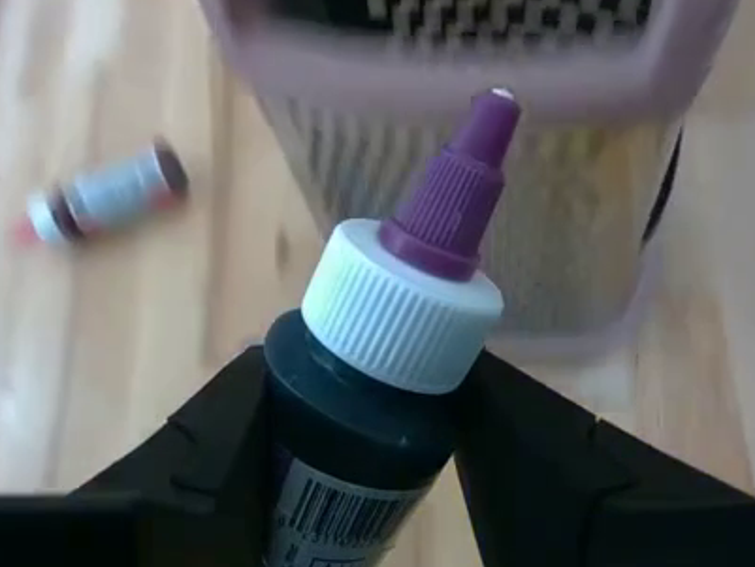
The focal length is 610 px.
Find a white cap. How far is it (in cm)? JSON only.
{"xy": [403, 321], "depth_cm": 7.7}
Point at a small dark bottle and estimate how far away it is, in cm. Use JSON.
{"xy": [369, 355], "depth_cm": 7.9}
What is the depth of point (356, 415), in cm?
7.9
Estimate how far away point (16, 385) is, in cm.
38.0
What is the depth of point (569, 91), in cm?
12.8
